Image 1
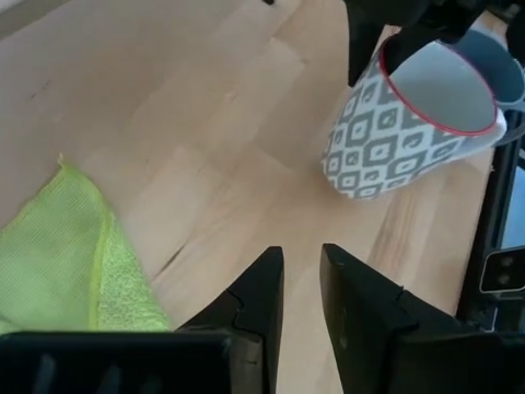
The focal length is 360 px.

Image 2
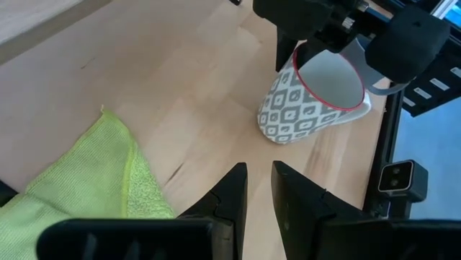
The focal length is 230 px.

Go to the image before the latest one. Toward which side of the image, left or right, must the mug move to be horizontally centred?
left
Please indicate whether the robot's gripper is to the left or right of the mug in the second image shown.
left
